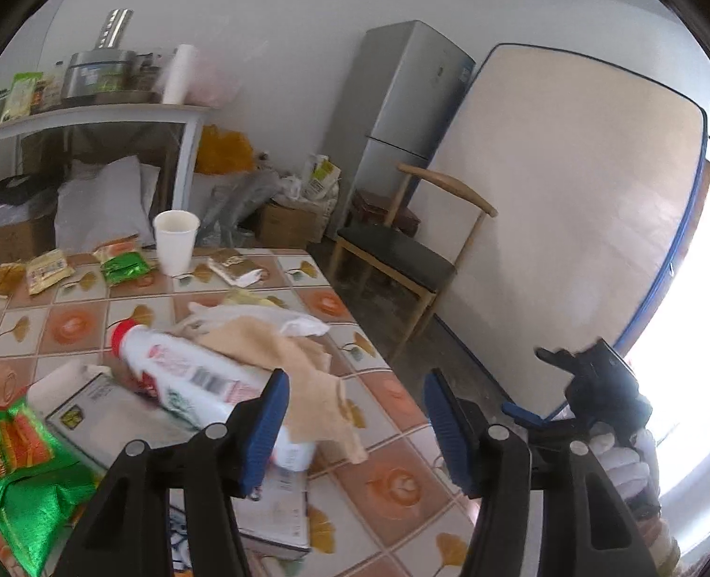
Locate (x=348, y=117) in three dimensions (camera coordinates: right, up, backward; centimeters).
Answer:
(-4.1, 114.6, -169.2)

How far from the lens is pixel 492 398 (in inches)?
44.03

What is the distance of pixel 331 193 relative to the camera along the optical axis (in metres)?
1.682

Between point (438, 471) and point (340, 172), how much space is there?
1.638 meters

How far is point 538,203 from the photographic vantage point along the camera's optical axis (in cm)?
109.3

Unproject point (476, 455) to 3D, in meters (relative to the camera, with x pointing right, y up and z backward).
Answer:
(0.036, -0.048, -0.069)

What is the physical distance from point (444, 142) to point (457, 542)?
1.840 m

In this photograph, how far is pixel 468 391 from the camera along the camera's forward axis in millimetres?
1109

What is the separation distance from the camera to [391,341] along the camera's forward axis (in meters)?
1.225

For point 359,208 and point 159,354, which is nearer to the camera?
point 159,354

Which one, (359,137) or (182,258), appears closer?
(182,258)

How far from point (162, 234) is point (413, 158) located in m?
1.698

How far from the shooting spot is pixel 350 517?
188mm

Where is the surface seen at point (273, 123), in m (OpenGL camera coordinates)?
(-0.563, 1.157, -1.724)

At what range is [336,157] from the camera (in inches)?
71.32

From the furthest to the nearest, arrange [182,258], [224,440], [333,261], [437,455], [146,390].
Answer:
[333,261] → [182,258] → [437,455] → [146,390] → [224,440]

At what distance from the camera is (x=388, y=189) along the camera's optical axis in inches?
70.30

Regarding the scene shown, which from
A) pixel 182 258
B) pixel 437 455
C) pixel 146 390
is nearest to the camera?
pixel 146 390

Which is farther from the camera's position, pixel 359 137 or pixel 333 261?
pixel 359 137

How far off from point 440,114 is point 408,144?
315 millimetres

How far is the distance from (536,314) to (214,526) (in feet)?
4.334

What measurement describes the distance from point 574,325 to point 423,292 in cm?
71.2

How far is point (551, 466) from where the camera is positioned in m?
0.060
